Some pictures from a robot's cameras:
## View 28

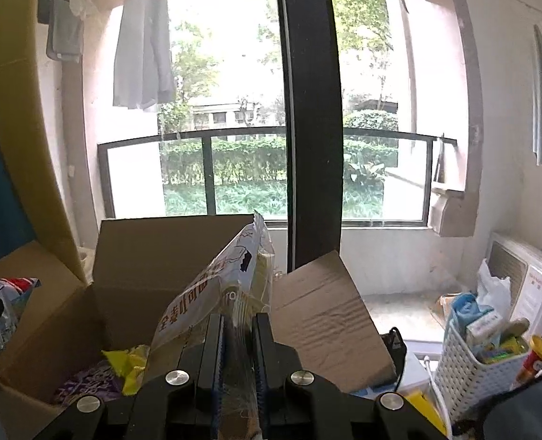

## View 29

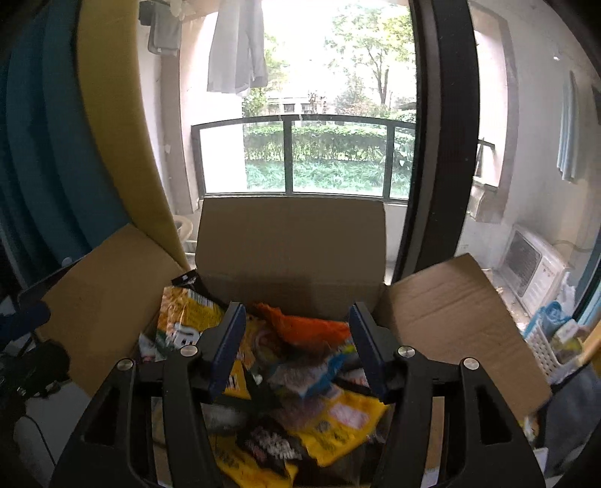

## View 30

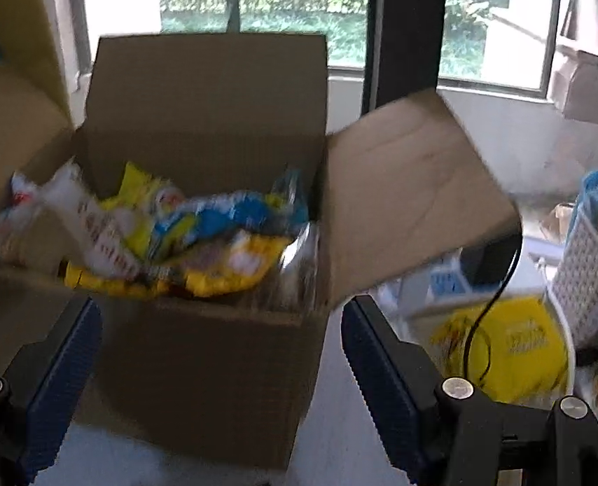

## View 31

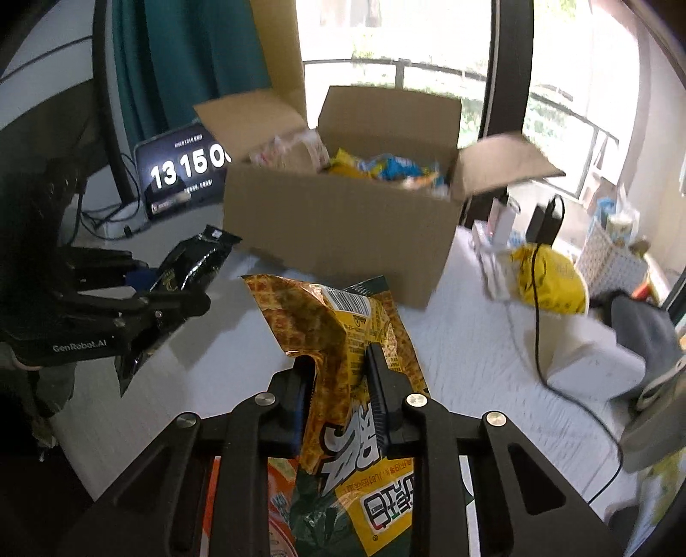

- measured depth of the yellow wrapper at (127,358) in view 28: 0.30 m
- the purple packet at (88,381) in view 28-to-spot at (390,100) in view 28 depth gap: 1.60 m
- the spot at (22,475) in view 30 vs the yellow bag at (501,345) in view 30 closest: the spot at (22,475) in view 30
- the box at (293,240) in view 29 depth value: 0.30 m
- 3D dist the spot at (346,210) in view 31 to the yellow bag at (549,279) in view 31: 0.24 m
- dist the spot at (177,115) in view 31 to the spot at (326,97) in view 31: 0.35 m
